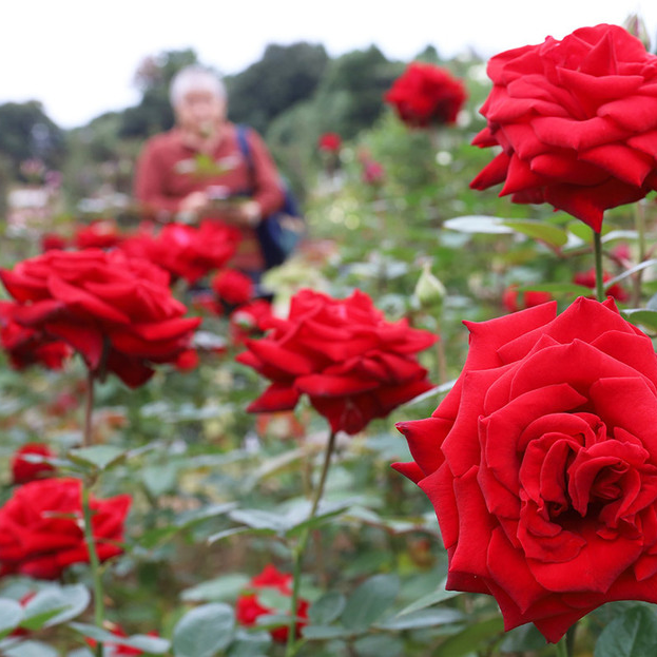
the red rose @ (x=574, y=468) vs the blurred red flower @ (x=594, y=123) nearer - the red rose
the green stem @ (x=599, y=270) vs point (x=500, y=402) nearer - point (x=500, y=402)
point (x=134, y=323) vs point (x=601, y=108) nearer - point (x=601, y=108)
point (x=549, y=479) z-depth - 29.6 cm
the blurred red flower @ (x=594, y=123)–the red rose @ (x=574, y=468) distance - 14.7 cm
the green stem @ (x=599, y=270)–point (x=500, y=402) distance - 13.4 cm
